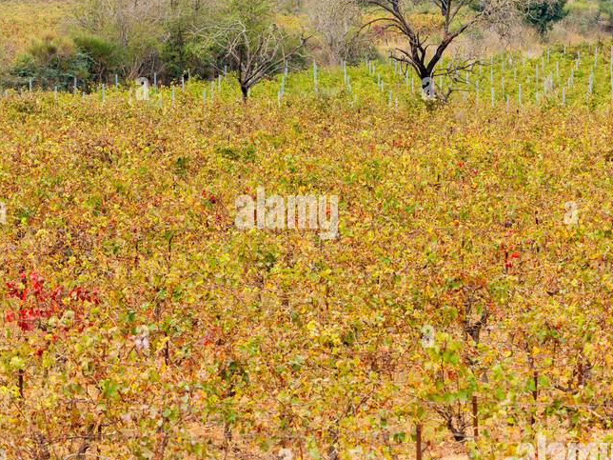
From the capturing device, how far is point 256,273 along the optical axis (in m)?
17.0

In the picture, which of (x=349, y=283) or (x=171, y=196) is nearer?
(x=349, y=283)

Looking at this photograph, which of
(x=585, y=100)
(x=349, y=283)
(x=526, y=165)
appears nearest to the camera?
(x=349, y=283)

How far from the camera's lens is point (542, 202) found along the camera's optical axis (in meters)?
20.8

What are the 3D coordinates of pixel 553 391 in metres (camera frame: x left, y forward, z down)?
(-2.47, 12.46, 1.62)

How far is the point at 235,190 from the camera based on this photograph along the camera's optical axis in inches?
901

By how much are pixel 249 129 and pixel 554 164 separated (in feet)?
34.5

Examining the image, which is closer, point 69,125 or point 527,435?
point 527,435

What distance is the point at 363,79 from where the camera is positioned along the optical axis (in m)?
51.3

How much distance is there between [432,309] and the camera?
49.7ft

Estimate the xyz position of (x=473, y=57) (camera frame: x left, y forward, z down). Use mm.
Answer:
(-7259, 54401, -7486)

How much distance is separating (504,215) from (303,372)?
794cm

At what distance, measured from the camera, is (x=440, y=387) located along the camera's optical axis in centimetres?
1134

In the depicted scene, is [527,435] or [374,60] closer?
[527,435]

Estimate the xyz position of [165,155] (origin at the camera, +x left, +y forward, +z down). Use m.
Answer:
(3.08, 27.06, -1.61)

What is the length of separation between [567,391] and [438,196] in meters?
9.51

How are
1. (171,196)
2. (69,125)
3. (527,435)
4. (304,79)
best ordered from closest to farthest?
(527,435) → (171,196) → (69,125) → (304,79)

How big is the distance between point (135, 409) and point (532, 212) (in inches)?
401

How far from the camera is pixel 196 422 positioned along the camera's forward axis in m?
13.6

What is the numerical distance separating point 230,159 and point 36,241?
1109 centimetres

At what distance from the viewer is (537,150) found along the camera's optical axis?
27774 millimetres

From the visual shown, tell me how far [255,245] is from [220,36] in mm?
33896

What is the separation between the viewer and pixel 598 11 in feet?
258
